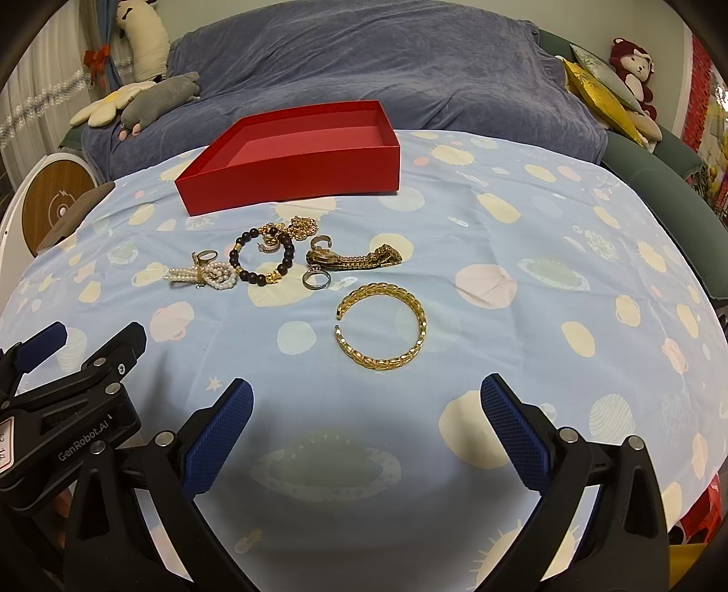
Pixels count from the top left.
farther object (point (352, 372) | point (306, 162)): Point (306, 162)
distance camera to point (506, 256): 0.213 metres
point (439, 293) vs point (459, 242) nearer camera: Point (439, 293)
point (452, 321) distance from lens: 0.175 metres
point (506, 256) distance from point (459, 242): 0.043 metres
